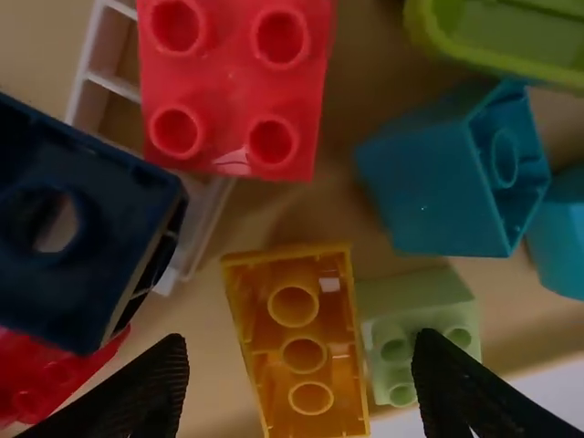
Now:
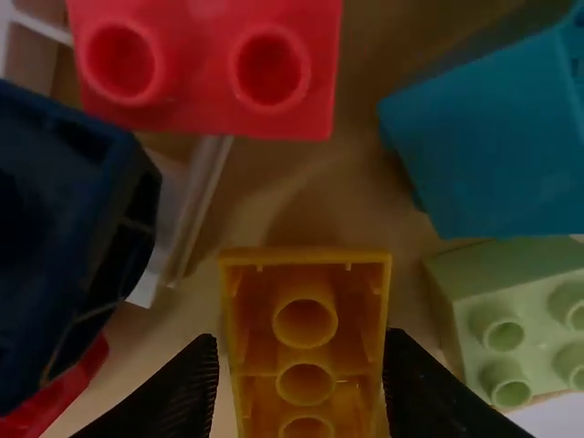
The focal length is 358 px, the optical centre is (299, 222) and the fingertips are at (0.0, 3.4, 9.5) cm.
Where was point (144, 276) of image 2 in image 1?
[166, 271]
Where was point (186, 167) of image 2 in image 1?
[205, 186]
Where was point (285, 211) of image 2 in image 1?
[279, 223]
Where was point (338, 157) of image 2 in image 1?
[323, 184]
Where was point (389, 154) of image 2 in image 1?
[361, 186]
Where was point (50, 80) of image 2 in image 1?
[101, 116]
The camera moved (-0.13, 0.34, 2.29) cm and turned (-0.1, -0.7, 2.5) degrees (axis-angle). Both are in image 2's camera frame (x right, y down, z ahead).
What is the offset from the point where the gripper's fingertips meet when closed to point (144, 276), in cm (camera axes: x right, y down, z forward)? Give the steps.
In image 1: (166, 271)
Lens distortion: small
Corrected for the turn = (166, 271) rotated by (0.1, 0.7, -2.5) degrees = (173, 276)
Parallax in x = 173 - 144 = 29 px
Pixels from centre = 173 - 299 = -126 px
Depth = (focal length * move right - pixels from centre * move ahead) / parallax = (358 * (-0.13) - (-126) * 2.29) / 29 = (-46.54 - (-288.54)) / 29 = 242 / 29 = 8.3 cm
Right of the camera = (x - centre x) * depth / focal length = (144 - 299) * 8.3 / 358 = -3.6 cm
Down from the camera = (y - centre y) * depth / focal length = (276 - 222) * 8.3 / 358 = 1.3 cm
Offset = (right, down, depth) - fingertips = (-3.6, 1.3, 8.3) - (0.0, 3.4, 9.5) = (-3.6, -2.1, -1.2) cm
Between the fingers? no
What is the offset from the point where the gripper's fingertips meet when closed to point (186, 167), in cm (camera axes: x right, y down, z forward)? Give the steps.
In image 1: (205, 186)
Lens distortion: small
Corrected for the turn = (205, 186) rotated by (0.1, 0.7, -2.5) degrees = (208, 190)
Parallax in y = 190 - 167 = 23 px
Pixels from centre = 190 - 222 = -32 px
Depth = (focal length * move down - pixels from centre * move ahead) / parallax = (358 * 0.34 - (-32) * 2.29) / 23 = (121.72 - (-73.28)) / 23 = 195 / 23 = 8.5 cm
Right of the camera = (x - centre x) * depth / focal length = (186 - 299) * 8.5 / 358 = -2.7 cm
Down from the camera = (y - centre y) * depth / focal length = (167 - 222) * 8.5 / 358 = -1.3 cm
Offset = (right, down, depth) - fingertips = (-2.7, -1.3, 8.5) - (0.0, 3.4, 9.5) = (-2.7, -4.7, -1.0) cm
Between the fingers? no
